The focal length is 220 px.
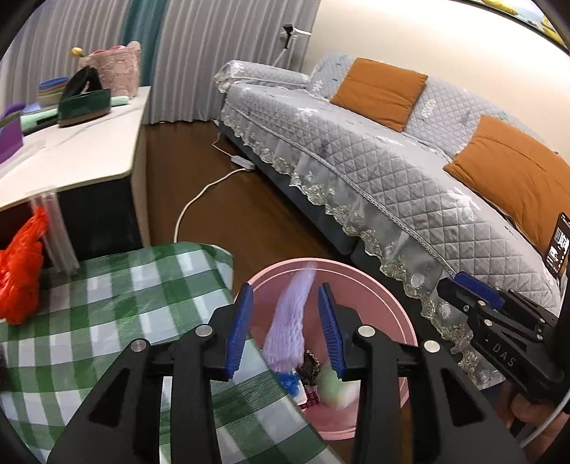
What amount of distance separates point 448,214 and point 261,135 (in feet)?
2.781

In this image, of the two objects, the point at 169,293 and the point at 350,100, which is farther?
the point at 350,100

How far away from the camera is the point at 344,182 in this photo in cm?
61.4

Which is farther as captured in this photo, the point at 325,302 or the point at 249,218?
the point at 249,218

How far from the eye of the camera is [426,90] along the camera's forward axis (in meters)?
0.852

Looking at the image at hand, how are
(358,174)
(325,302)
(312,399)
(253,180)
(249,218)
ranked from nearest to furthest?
1. (325,302)
2. (312,399)
3. (358,174)
4. (249,218)
5. (253,180)

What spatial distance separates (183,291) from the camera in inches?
7.87

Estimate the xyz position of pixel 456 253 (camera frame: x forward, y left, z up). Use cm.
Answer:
(37.5, -36.6, -4.6)

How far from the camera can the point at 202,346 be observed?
0.067 metres

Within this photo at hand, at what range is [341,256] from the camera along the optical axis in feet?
2.534

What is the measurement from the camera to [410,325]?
0.262 m

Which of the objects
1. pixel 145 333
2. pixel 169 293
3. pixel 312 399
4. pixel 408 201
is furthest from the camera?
pixel 408 201

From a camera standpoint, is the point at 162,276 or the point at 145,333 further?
the point at 162,276

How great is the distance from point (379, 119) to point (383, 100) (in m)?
0.126

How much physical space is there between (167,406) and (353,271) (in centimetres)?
29.8

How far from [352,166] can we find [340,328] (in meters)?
0.569

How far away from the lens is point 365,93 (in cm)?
103.0

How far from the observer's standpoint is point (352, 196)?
0.600 meters

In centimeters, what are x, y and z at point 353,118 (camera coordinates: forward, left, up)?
(82.6, -28.7, 48.0)

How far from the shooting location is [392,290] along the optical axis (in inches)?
22.03

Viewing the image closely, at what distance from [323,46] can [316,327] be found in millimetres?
2195

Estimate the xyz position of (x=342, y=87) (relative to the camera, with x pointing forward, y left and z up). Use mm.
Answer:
(1137, -348, 887)

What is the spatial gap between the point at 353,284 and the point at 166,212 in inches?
27.66
